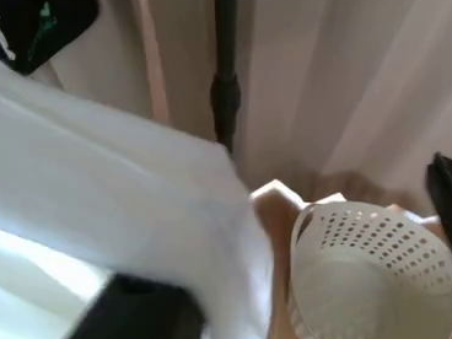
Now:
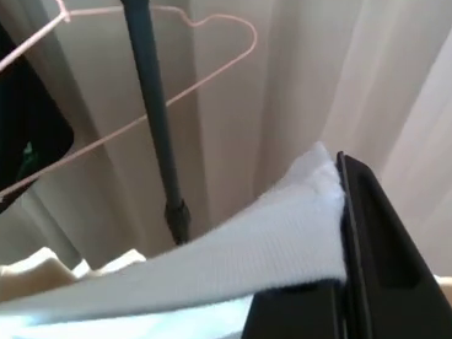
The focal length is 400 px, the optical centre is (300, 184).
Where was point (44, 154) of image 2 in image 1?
[63, 26]
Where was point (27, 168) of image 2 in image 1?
[43, 37]
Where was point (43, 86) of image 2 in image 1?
out of view
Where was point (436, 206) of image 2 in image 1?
out of view
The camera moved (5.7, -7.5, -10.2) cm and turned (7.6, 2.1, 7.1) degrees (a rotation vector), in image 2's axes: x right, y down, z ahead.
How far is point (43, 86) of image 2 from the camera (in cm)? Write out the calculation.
Match in image 1: out of view, so can't triangulate
Estimated depth ≈ 72.2 cm
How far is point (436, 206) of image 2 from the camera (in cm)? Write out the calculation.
Match in image 1: out of view, so can't triangulate
Estimated depth ≈ 107.8 cm
